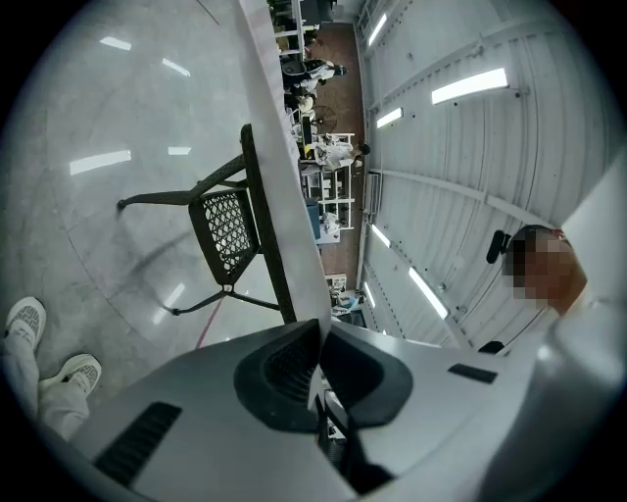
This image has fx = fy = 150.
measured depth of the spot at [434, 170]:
1.75 m
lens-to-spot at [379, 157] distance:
2.87 m
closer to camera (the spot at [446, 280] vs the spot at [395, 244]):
the spot at [446, 280]
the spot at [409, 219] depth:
2.56 m
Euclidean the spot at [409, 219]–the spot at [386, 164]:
1.29 m
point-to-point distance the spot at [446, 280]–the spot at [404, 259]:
1.03 m
